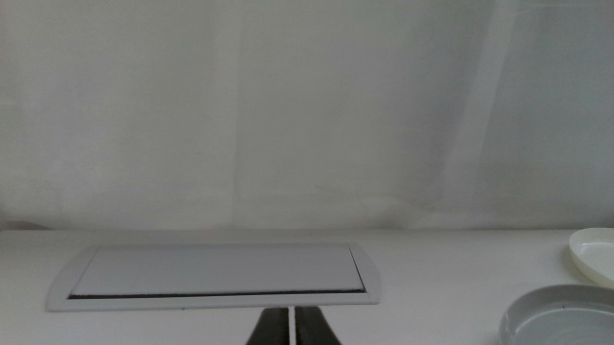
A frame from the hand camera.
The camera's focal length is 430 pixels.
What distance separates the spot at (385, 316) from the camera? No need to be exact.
~0.43 m
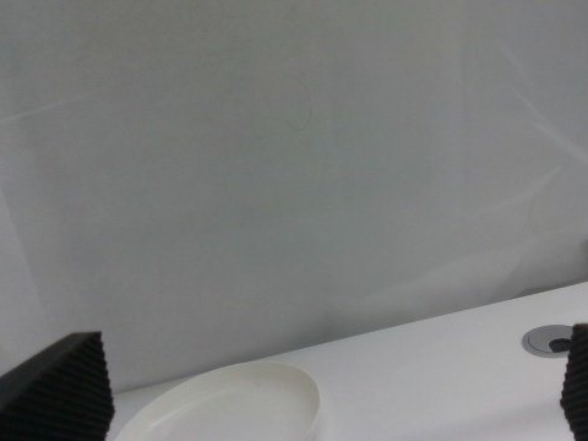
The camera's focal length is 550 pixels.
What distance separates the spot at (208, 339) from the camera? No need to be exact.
~0.61 m
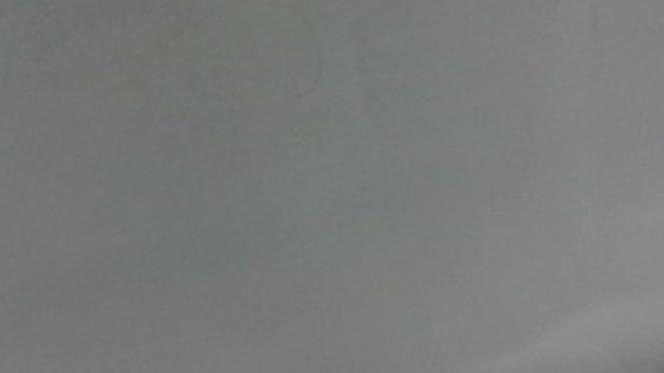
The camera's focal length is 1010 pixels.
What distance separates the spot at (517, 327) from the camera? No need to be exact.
~0.64 m
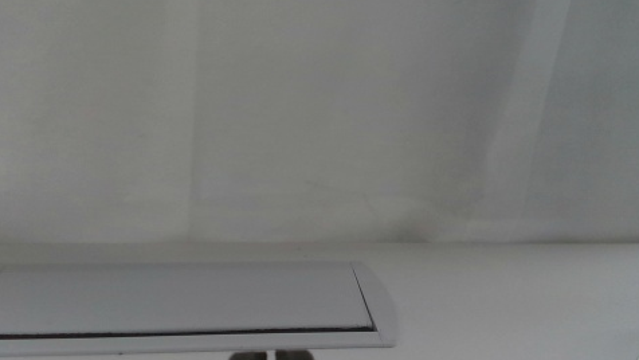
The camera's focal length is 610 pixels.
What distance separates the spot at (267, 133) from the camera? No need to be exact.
~0.55 m
